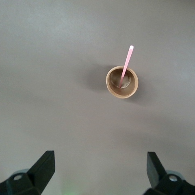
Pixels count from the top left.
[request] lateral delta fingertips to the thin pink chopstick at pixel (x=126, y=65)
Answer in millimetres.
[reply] 44 millimetres to the right, approximately.
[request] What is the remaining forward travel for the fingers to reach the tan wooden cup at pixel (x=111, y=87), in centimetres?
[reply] That'd be 26.0 centimetres.
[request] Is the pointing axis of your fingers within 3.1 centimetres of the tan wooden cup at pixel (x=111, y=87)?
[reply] no
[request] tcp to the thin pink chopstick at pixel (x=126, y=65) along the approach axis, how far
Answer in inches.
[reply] The thin pink chopstick at pixel (x=126, y=65) is 8.4 inches ahead.
